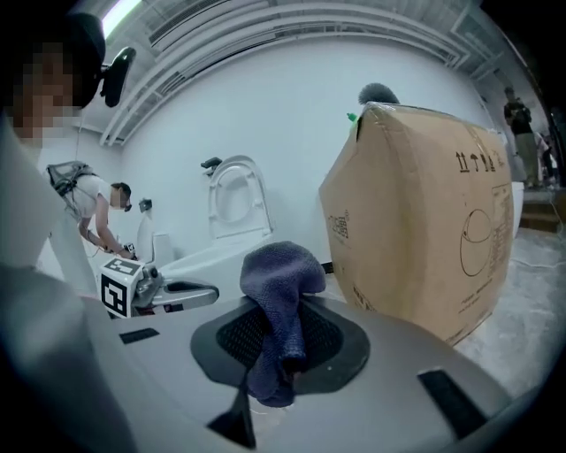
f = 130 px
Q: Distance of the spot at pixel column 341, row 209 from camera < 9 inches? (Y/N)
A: N
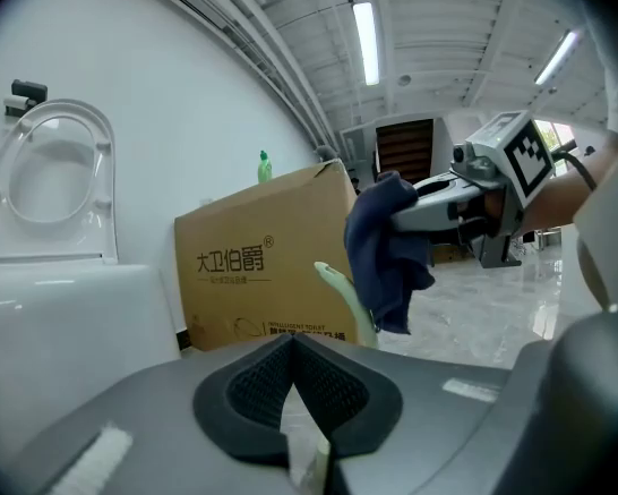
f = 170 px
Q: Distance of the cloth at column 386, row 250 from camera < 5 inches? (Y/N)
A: N
